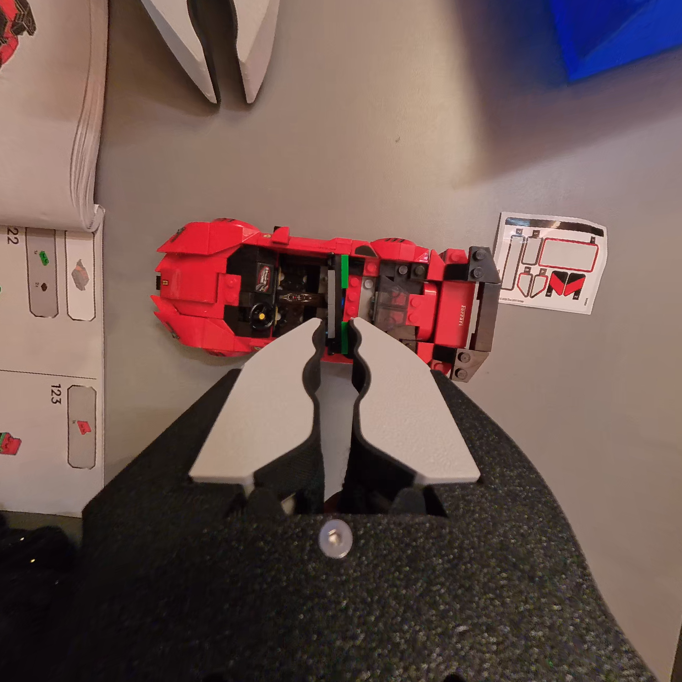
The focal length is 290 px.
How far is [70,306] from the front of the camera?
0.17 m

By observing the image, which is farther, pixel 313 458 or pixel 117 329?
pixel 117 329

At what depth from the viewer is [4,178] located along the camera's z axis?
149 mm

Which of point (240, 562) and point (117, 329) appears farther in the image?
point (117, 329)

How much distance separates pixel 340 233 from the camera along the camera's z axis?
6.78 inches

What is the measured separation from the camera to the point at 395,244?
143 millimetres

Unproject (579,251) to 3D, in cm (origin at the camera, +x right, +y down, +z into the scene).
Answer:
(14.2, -5.3, 17.1)

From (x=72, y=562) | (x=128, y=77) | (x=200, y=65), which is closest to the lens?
(x=200, y=65)

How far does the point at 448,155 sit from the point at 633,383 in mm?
184

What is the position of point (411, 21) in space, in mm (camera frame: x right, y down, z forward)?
(40, -178, 160)

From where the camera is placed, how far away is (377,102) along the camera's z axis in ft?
0.54

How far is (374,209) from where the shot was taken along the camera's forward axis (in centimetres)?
17.1

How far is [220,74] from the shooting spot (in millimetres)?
162

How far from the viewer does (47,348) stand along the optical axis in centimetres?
17.6

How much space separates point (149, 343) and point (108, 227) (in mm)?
72

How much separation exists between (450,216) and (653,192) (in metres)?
0.12

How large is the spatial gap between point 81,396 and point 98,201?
4.69 inches

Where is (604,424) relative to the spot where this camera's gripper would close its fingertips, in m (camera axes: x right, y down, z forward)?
(0.172, 0.063, 0.041)

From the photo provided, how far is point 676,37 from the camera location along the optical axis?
0.14 m

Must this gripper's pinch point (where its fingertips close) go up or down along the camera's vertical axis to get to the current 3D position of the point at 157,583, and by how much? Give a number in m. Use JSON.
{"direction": "down", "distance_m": 0.046}

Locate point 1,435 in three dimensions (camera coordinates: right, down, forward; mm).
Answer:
(-215, 60, 181)

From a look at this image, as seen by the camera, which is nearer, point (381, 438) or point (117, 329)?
point (381, 438)

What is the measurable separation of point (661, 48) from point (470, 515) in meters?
0.25

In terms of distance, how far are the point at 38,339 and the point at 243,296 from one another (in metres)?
0.14

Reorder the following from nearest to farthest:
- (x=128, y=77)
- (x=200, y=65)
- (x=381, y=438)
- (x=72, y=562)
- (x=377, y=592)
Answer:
(x=377, y=592) → (x=381, y=438) → (x=200, y=65) → (x=128, y=77) → (x=72, y=562)

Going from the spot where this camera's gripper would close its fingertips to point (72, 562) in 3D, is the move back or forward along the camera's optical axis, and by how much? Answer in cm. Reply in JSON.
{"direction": "forward", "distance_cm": 4.3}

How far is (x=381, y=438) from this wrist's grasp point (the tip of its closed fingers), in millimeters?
80
